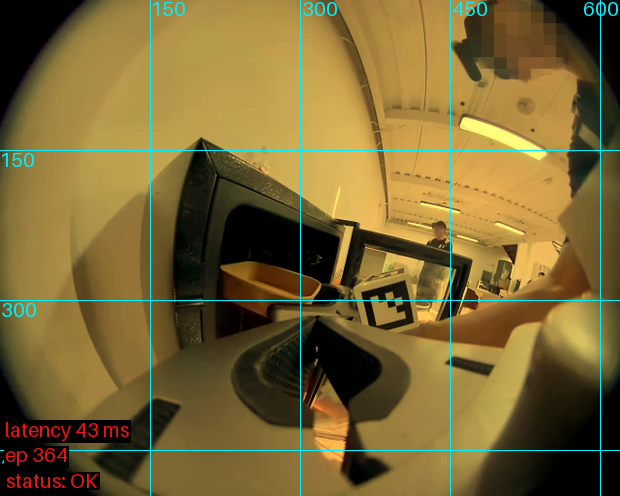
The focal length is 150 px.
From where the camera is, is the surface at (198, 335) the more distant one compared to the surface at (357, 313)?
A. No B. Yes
A

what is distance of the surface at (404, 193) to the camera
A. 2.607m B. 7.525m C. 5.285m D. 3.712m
D

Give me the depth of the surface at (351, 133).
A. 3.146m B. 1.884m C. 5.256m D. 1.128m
D

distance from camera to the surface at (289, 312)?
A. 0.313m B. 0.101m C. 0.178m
C

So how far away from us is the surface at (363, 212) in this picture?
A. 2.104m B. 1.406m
A

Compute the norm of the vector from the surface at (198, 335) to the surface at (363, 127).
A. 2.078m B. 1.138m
A

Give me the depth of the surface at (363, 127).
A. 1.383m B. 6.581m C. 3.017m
A

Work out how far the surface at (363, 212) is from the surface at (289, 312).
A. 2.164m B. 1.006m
A

